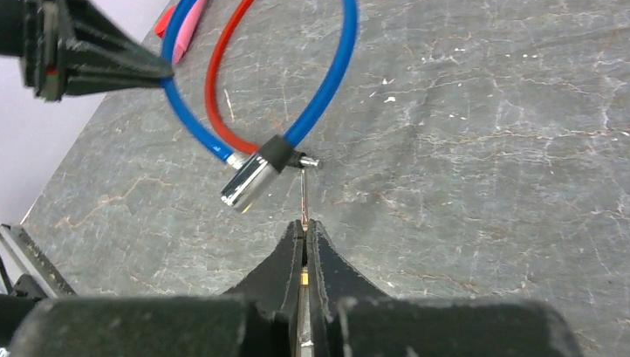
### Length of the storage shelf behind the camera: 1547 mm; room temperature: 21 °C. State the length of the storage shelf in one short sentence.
The storage shelf is 1547 mm long.

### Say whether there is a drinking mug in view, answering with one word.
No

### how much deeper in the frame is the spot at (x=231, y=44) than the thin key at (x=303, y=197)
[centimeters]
20.9

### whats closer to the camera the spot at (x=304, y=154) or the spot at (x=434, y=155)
spot at (x=434, y=155)

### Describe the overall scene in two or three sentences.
Blue and red looped cables with metal and black end fittings are over a grey, cracked stone-look surface. Dark gripper fingers at the bottom hold a thin metal piece upright in the view, near the fittings. Another dark gripper reaches in from the upper left by the blue cable.

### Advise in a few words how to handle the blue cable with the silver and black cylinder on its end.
Grip the cylinder firmly and steadily.

